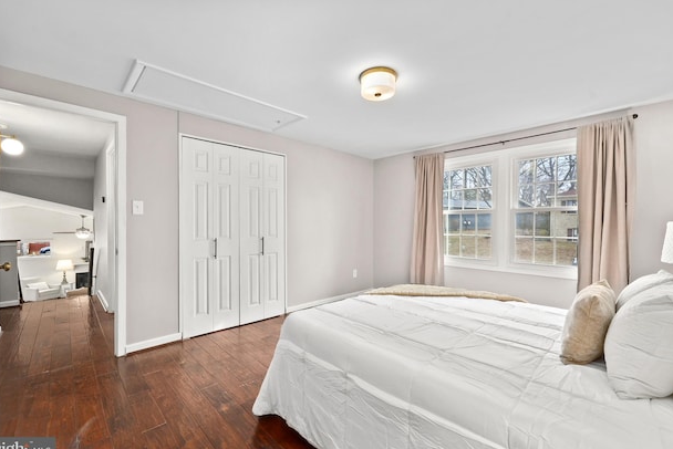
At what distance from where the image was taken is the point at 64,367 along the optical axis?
250 cm

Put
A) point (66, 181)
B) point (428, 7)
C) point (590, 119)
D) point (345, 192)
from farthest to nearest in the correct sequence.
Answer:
point (66, 181) → point (345, 192) → point (590, 119) → point (428, 7)

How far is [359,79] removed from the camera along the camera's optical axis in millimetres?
2425

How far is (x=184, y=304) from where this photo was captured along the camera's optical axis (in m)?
3.14

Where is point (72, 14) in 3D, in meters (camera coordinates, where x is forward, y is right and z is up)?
(1.70, -1.49, 1.18)

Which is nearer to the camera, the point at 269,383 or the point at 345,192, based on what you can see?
the point at 269,383

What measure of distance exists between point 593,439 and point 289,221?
357 cm

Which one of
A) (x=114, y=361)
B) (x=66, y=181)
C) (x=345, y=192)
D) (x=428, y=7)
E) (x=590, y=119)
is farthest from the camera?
(x=66, y=181)

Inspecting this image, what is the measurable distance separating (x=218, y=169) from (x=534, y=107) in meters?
3.34

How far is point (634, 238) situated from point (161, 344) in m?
4.72

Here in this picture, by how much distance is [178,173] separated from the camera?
310cm

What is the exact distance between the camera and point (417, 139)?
4.13 meters

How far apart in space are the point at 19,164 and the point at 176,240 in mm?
4550

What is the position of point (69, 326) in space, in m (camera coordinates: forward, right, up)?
(3.50, -3.12, -1.20)

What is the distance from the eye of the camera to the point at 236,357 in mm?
2741

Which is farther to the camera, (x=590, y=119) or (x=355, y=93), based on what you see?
(x=590, y=119)

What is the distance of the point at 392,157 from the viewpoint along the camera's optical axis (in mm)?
5009

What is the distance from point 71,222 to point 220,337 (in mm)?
5710

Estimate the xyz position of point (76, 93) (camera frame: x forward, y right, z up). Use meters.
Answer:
(2.51, -2.17, 1.09)

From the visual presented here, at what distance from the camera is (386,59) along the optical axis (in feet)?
7.07

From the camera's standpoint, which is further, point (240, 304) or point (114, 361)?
point (240, 304)

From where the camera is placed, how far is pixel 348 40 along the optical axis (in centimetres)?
192

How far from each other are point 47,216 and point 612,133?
928cm
